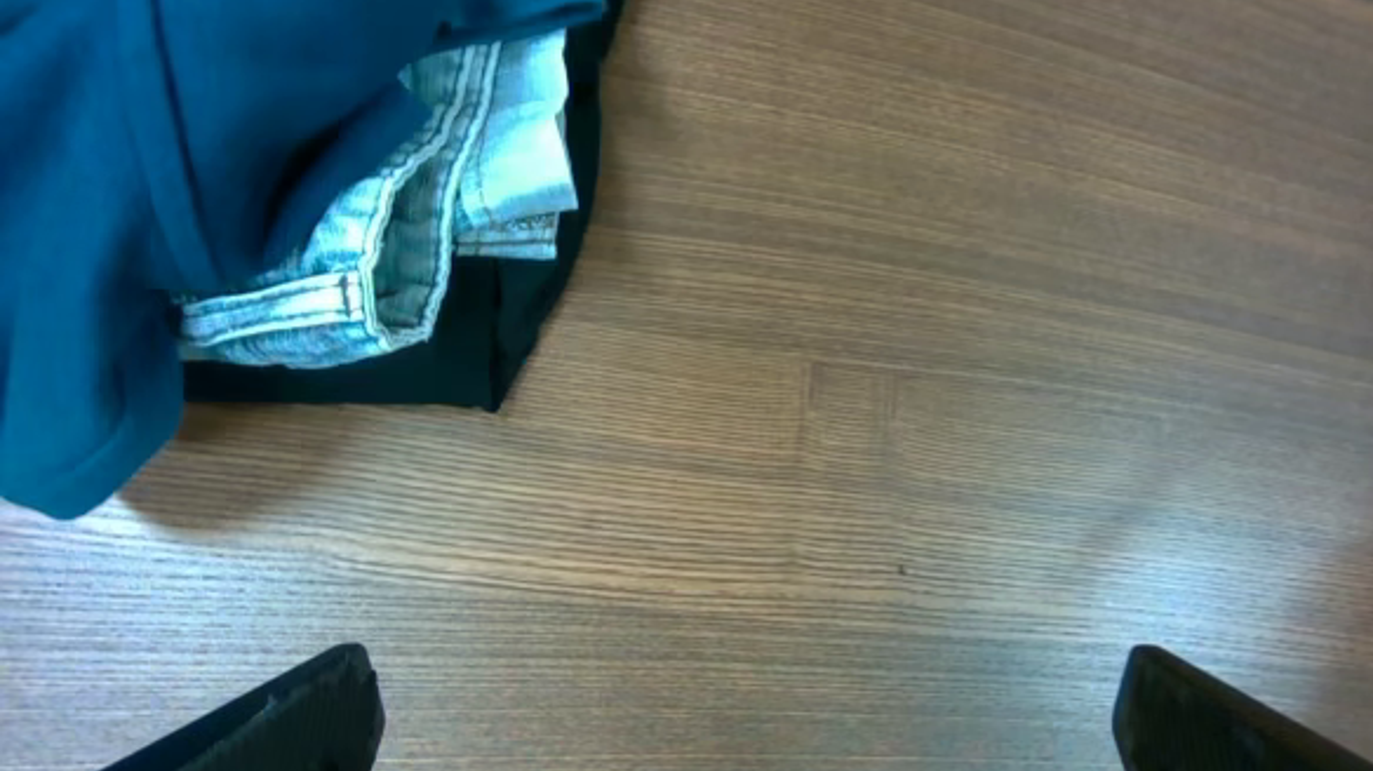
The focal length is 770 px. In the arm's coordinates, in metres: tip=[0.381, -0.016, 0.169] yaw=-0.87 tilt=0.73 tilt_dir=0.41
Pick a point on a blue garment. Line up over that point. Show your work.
Blue garment: at (118, 200)
Where the gripper would land: (621, 627)
Offset right in the image ≈ -0.118 m
Offset up in the image ≈ 0.090 m
Image right, in the arm's axes = (cos(yaw), sin(yaw)) = (cos(-0.87), sin(-0.87)) = (0.645, -0.764)
Image up, in the arm's axes = (-sin(yaw), cos(yaw)) = (0.764, 0.645)
Move = offset right × image right + offset up × image up = -0.118 × (0.645, -0.764) + 0.090 × (0.764, 0.645) = (-0.007, 0.148) m
Target = tip + move = (0.381, -0.016) + (-0.007, 0.148) = (0.374, 0.132) m
Distance to move = √((-0.007)² + 0.148²) = 0.148 m
Lined up to begin with (within 0.02 m)? 0.148 ≥ 0.02, so no
